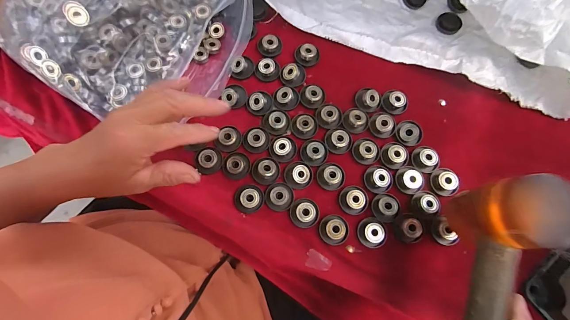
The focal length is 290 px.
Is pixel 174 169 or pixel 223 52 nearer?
pixel 174 169

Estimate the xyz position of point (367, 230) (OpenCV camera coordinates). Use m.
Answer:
(0.091, 0.078, 0.320)

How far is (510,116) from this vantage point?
375 millimetres

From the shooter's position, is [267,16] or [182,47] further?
[267,16]

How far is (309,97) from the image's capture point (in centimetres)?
36.2

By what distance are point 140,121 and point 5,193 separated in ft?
0.427

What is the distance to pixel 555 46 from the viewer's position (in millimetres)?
346

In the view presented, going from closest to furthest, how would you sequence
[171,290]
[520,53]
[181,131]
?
[181,131] → [171,290] → [520,53]

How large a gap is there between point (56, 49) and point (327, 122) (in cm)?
31.5

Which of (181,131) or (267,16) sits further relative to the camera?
(267,16)

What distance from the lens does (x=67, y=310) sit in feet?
0.709

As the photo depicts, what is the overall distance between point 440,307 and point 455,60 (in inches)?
12.04

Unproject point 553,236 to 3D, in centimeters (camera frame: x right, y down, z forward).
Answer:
(19.0, 5.4, 20.5)

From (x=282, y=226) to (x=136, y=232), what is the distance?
21.8cm

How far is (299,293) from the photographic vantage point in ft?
1.334

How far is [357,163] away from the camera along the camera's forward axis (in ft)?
1.157

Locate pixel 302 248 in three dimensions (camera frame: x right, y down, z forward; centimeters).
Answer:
(2.0, 9.9, 32.4)

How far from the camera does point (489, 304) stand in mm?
221

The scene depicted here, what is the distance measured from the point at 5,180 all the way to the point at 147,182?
0.122m

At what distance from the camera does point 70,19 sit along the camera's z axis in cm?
31.8

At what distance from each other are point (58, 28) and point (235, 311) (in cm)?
39.1

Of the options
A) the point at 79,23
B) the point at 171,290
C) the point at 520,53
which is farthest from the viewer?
the point at 520,53

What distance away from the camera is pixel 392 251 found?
32.4cm
